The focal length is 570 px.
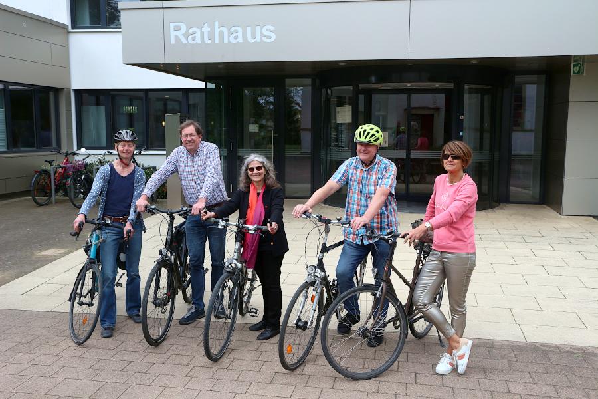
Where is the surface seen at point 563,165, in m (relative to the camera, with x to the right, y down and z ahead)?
(4.86, -0.63, 10.42)

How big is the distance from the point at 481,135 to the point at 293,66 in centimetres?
386

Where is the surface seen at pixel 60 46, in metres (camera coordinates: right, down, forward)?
(-6.27, -4.02, 14.88)

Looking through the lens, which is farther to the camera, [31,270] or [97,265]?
[31,270]

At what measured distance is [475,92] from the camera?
1070 centimetres

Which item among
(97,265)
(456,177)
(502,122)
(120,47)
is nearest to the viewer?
(456,177)

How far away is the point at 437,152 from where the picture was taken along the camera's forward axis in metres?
11.2

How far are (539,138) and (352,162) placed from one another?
8.58 metres

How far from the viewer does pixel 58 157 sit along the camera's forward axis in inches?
589

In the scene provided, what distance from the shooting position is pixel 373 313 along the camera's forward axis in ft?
13.3

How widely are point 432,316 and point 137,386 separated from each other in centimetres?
209

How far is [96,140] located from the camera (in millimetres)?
15852

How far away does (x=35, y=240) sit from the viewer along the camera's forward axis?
8844 mm

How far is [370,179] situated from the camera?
4371 mm

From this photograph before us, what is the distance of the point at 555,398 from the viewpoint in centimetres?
364

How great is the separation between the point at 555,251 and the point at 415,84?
4.40 m

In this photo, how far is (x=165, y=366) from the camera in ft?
13.7

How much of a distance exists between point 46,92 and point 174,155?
456 inches

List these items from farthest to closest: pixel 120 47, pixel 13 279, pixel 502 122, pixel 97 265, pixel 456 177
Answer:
pixel 120 47
pixel 502 122
pixel 13 279
pixel 97 265
pixel 456 177

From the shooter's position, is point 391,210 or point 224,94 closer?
point 391,210

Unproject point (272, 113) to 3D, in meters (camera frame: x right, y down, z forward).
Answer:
(-0.59, -1.87, 12.34)

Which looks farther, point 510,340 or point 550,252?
point 550,252

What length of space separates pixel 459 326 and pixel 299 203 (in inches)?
319
